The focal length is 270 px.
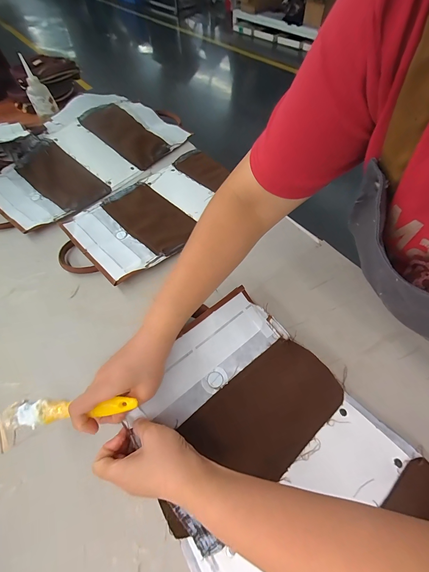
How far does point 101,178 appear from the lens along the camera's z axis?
0.661 m

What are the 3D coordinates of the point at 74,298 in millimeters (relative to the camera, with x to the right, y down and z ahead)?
(-252, 23, 479)

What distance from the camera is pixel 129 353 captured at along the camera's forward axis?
28.5 centimetres

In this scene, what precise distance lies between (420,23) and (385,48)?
17 mm

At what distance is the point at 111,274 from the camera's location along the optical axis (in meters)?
0.486

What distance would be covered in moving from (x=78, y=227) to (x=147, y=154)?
285 mm

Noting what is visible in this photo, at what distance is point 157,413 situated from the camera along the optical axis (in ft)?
1.055

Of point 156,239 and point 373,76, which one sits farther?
point 156,239

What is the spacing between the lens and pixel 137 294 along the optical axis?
471 millimetres

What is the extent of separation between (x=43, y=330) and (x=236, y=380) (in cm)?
32.8

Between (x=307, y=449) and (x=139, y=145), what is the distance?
756mm

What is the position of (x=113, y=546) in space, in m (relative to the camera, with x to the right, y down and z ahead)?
(-0.109, 0.284, 0.290)

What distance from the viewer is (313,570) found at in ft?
0.539

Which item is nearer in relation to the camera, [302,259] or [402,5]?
[402,5]

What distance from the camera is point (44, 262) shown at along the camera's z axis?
532 mm

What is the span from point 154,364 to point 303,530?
0.186 meters

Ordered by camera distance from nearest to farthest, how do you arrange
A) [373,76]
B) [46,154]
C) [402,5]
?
[402,5] → [373,76] → [46,154]

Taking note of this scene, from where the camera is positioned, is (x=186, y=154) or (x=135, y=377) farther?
(x=186, y=154)

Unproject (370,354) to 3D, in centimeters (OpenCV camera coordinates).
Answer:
(23.3, 10.3, 40.0)

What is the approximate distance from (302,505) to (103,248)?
0.496m

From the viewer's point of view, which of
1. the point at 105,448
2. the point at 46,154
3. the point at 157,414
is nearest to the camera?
the point at 105,448

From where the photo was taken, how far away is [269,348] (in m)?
0.383

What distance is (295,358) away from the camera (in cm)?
38.2
